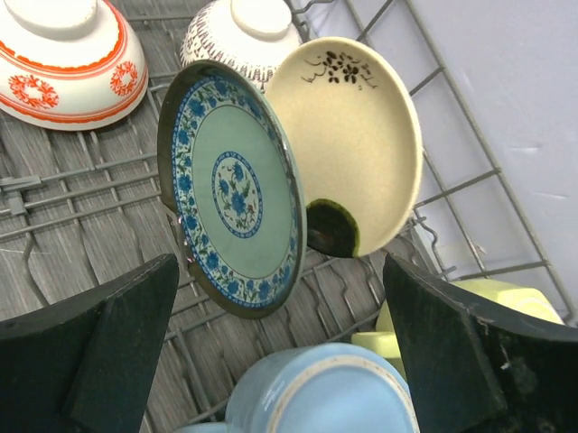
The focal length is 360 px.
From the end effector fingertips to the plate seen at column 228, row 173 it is 8.2 centimeters.
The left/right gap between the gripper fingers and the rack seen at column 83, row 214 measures 13.6 centimeters left.
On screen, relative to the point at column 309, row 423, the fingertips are higher.
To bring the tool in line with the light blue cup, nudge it right.
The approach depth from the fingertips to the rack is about 7.6 centimeters.
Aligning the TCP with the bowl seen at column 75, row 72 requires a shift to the left.
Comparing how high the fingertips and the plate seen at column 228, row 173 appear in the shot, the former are lower.
